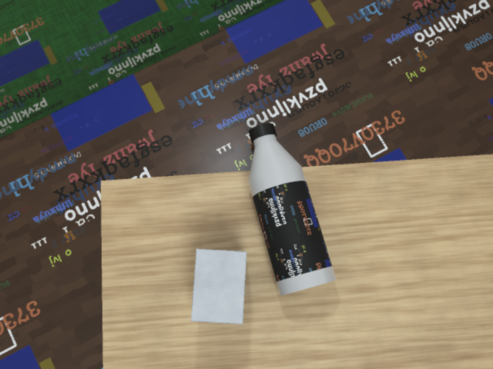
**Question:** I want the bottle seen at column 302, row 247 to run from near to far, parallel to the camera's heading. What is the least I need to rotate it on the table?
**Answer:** 16 deg.

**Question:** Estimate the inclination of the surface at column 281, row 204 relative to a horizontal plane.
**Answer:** 11 deg.

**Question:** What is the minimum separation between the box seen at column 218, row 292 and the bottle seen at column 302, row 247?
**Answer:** 0.9 inches.

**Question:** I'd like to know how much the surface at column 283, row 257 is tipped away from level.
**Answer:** 39 deg.

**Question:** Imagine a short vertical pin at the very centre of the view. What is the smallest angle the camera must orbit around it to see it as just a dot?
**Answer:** 12 deg.

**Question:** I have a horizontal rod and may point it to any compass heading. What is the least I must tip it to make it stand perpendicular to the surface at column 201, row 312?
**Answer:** 90 deg.

